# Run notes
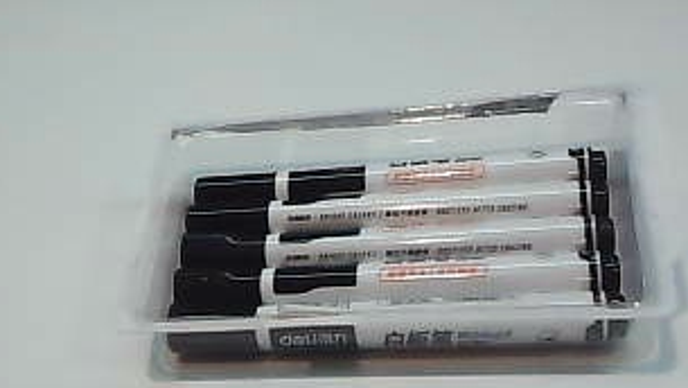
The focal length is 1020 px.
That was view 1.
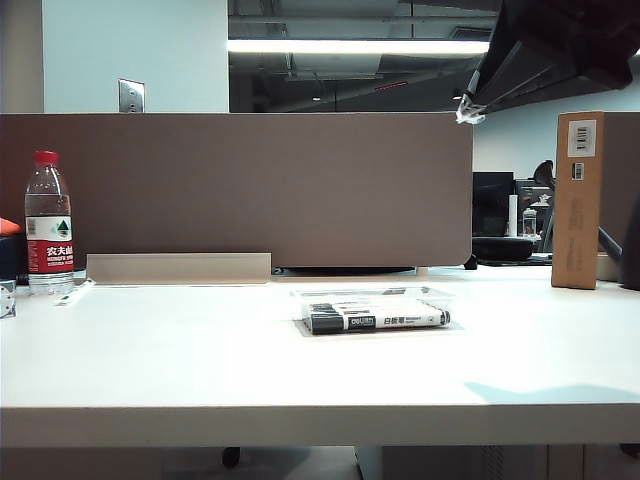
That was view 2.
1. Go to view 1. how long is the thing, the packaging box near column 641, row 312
175 millimetres.
